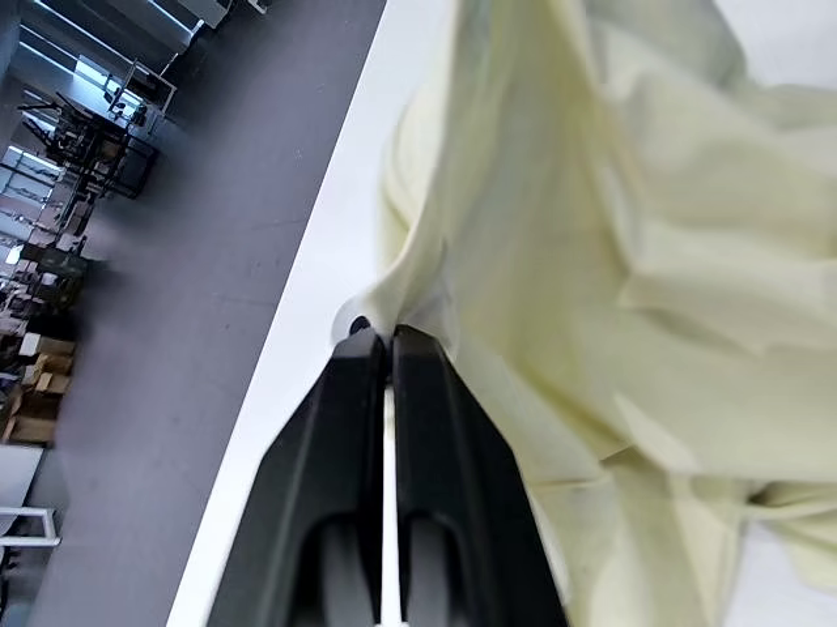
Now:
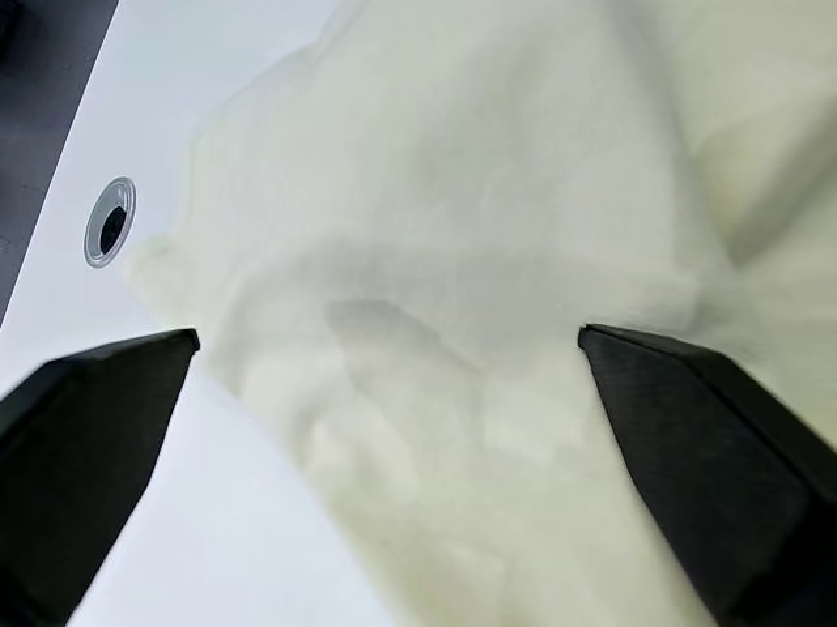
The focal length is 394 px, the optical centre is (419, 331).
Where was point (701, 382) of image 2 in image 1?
on the gripper
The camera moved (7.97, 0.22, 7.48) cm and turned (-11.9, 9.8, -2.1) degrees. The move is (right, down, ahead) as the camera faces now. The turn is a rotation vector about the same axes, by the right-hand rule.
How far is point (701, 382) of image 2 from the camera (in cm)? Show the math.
Match in image 1: it moves with the camera, so can't triangulate
Depth by eye ≈ 6.1 cm
